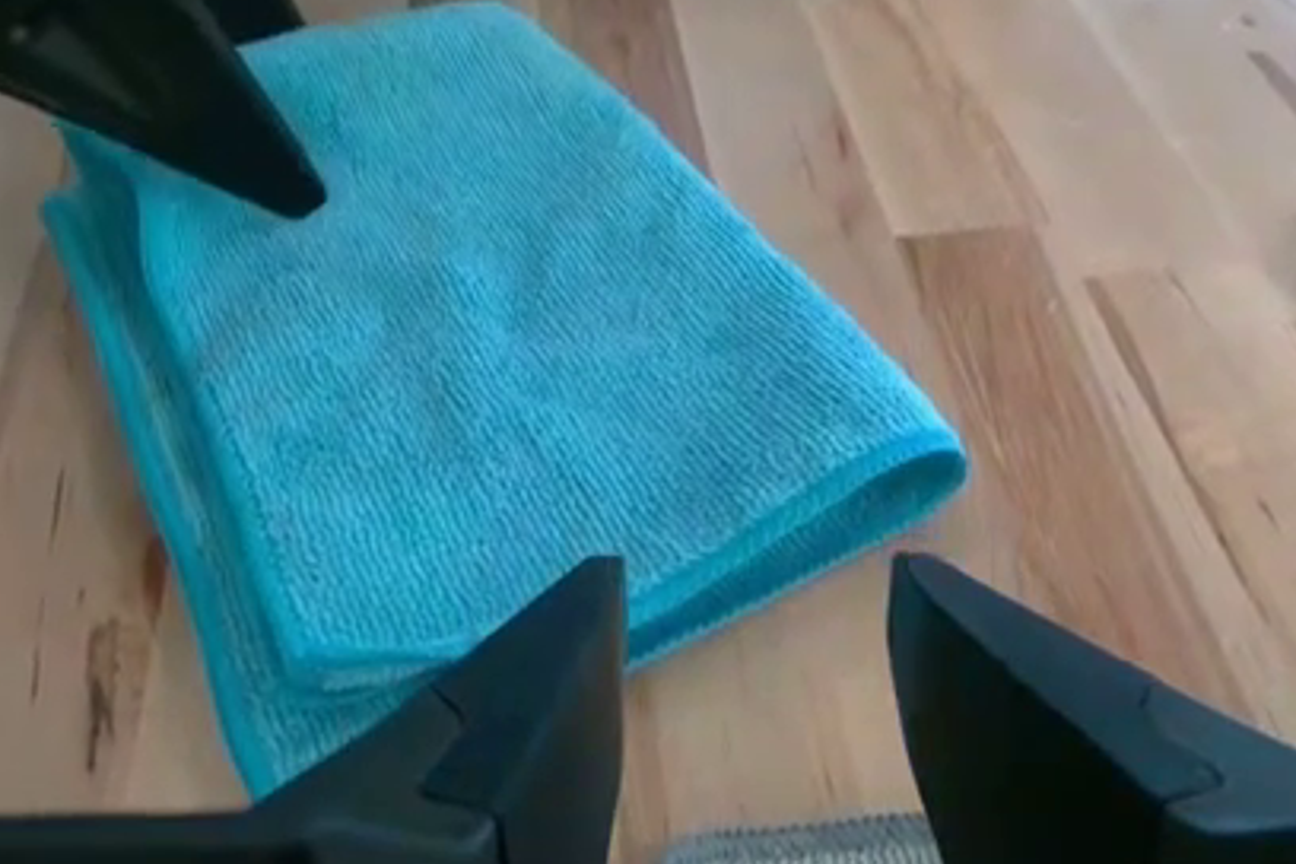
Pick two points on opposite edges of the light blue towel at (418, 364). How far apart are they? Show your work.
Actual span ≈ 14.5 cm
Endpoints: (138, 463), (764, 243)
Span in the image = sqrt((764 - 138)^2 + (463 - 243)^2) = 664 px
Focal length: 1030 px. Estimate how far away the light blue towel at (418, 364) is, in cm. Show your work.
Depth = focal length * actual span / span in the image = 1030 * 14.5 / 664 = 22.5 cm
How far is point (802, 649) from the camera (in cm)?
20.2
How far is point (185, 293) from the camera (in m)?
0.232
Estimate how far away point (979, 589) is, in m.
0.094
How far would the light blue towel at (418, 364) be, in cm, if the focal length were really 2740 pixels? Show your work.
Depth = focal length * actual span / span in the image = 2740 * 14.5 / 664 = 59.8 cm
